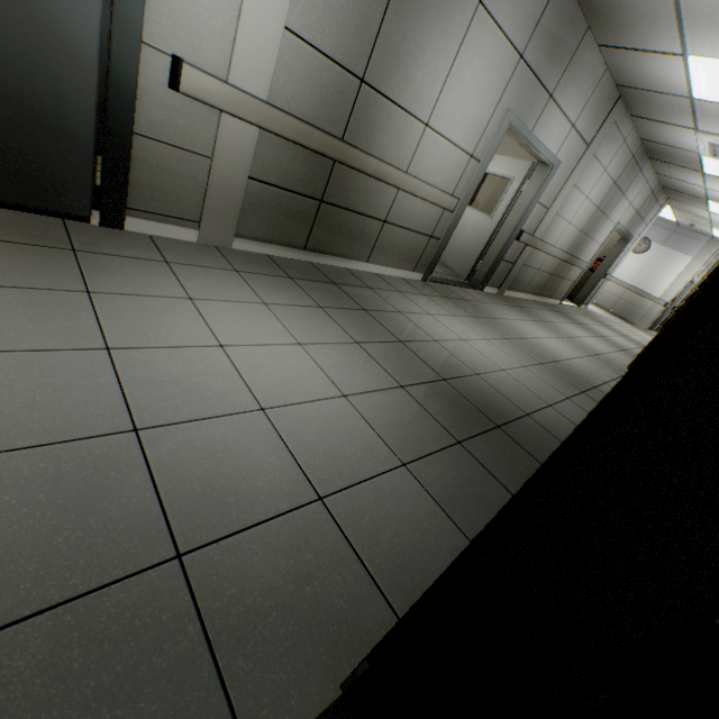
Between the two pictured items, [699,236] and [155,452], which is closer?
[155,452]

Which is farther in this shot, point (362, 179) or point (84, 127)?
point (362, 179)

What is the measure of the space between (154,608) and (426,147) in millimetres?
4261

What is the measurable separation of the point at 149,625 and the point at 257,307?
73.9 inches

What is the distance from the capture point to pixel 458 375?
2846 millimetres

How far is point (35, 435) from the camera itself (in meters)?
1.12

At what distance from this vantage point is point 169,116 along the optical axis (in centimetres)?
239

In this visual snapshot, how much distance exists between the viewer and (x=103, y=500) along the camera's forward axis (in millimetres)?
1046

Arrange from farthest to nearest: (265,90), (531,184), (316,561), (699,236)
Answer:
(699,236), (531,184), (265,90), (316,561)

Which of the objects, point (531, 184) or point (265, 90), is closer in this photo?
point (265, 90)

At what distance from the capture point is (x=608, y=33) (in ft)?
13.3

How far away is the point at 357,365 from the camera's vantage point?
2322 mm

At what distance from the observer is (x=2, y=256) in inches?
70.6

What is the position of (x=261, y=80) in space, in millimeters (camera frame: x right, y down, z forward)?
(-697, -1981, 2551)

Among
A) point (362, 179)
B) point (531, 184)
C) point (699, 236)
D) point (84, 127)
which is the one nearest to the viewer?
point (84, 127)

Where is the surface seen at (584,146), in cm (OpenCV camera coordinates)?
(351, -332, 561)

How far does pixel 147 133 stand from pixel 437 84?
8.69 ft

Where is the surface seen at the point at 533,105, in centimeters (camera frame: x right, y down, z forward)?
(211, -309, 437)

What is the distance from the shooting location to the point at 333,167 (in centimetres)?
331

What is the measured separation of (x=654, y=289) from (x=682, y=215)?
2.86 metres

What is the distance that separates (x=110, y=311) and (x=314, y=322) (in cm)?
122

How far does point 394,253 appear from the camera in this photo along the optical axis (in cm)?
450

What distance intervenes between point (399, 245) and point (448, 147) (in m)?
1.16
